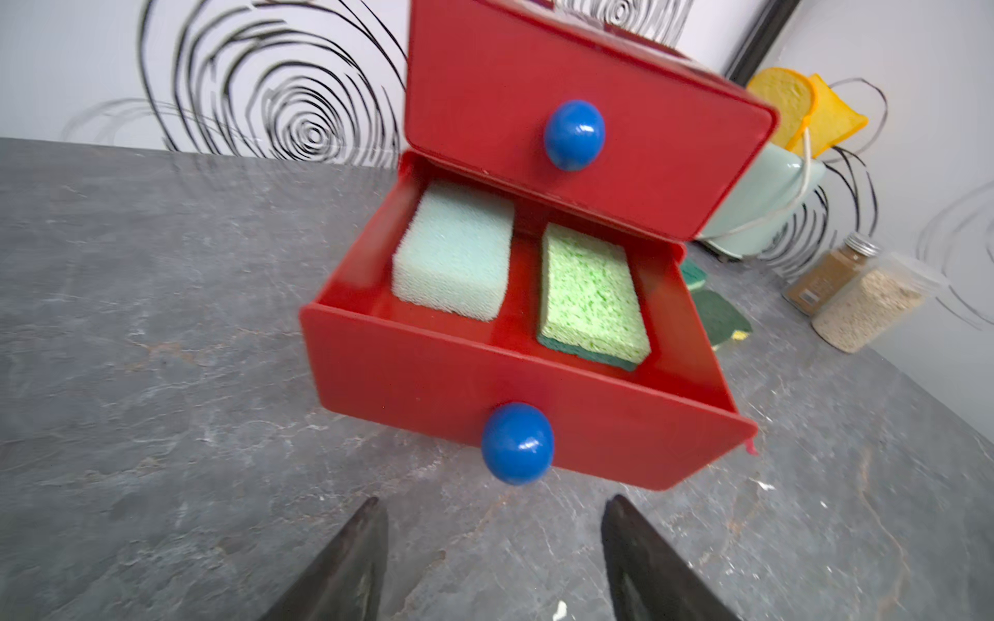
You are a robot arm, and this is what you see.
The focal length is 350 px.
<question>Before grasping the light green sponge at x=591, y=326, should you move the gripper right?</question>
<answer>yes</answer>
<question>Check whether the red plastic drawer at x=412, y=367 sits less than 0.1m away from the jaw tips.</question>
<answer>yes</answer>
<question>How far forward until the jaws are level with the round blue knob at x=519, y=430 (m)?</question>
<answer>0.039m</answer>
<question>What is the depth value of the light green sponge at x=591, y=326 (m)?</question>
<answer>0.222m</answer>
